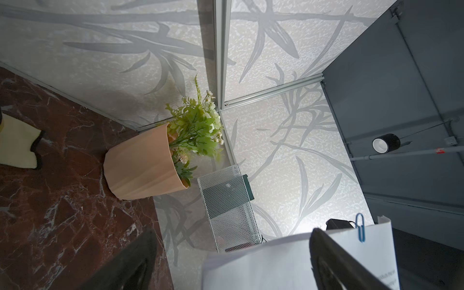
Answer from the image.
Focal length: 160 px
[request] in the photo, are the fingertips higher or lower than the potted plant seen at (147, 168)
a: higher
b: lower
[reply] b
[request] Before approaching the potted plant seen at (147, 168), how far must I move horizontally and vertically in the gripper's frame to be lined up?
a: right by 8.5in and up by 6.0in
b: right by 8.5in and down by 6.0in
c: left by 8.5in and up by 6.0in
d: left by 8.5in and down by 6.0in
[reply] d
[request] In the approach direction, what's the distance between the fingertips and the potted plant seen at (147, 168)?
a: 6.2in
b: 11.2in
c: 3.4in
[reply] b
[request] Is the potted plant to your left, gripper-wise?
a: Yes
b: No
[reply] a
